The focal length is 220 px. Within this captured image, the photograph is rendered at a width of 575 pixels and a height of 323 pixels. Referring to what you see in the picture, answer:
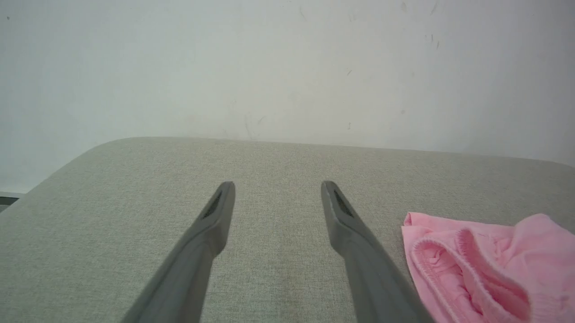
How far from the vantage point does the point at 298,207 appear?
0.264m

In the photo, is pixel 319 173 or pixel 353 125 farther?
pixel 353 125

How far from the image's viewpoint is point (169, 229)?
0.757ft

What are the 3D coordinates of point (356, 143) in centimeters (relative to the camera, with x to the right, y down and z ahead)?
(19.3, -3.8, 60.0)

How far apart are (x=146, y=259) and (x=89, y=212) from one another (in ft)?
0.375

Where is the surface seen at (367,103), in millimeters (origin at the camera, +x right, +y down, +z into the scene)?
(202, -133, 541)

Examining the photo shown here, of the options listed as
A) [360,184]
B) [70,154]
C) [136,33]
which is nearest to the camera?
[360,184]

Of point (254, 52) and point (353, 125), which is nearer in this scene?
point (254, 52)

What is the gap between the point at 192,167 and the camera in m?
0.338

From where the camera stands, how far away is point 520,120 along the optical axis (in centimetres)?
55.4

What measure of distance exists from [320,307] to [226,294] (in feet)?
0.250

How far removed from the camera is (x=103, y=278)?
18.5cm

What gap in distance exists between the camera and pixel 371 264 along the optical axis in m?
0.063

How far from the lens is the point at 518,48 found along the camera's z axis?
0.460 meters

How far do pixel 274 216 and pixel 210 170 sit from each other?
0.137 m

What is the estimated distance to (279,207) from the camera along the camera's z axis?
0.261 m

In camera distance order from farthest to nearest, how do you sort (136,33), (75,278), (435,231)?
1. (136,33)
2. (435,231)
3. (75,278)

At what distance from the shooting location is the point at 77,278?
7.22 inches

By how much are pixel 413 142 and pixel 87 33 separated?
2.711 ft

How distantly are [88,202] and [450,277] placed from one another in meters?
0.394

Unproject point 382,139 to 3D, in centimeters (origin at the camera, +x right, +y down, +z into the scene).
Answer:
(26.2, -4.7, 59.4)

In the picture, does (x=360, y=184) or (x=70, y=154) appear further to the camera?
(x=70, y=154)

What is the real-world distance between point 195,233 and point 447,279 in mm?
213
